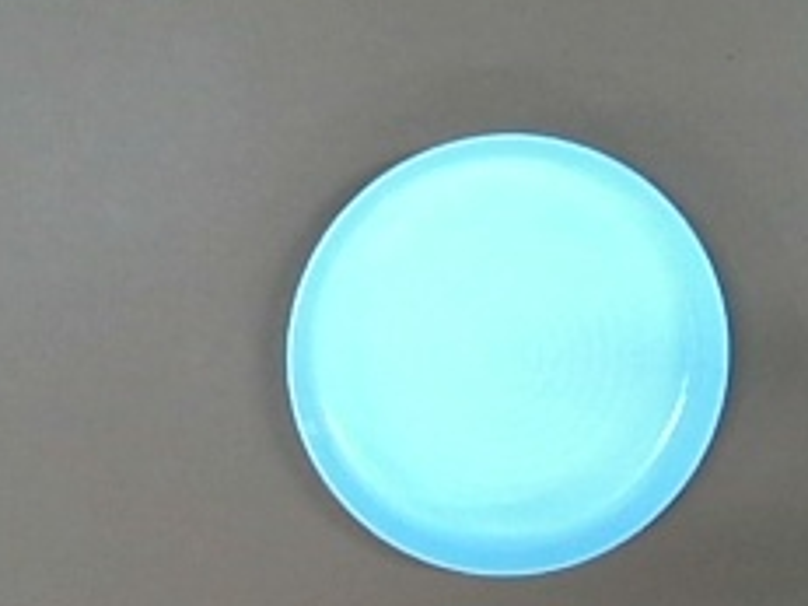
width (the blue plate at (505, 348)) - 7 in
